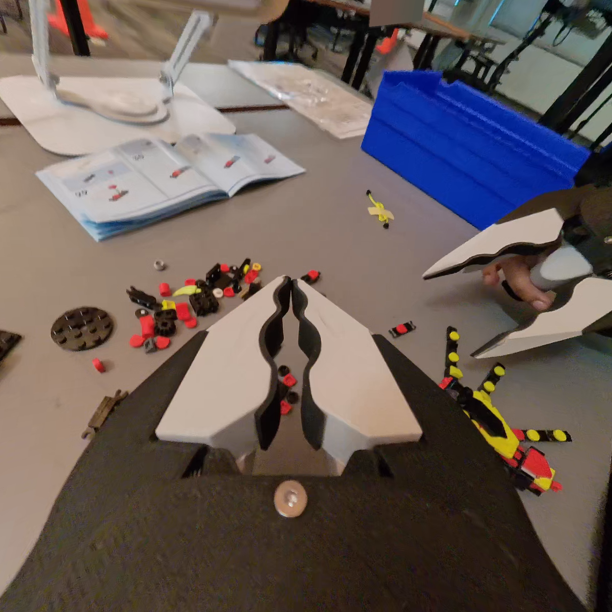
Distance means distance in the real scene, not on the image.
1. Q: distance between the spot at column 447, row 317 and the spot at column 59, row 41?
approx. 312cm
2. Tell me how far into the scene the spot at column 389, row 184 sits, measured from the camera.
approx. 43cm
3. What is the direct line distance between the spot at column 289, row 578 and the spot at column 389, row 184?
approx. 46cm
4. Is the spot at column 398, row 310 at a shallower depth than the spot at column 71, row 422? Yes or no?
no
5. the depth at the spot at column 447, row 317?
approx. 28cm
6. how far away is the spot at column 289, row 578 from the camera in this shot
approx. 4cm
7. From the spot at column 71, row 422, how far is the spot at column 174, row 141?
approx. 32cm
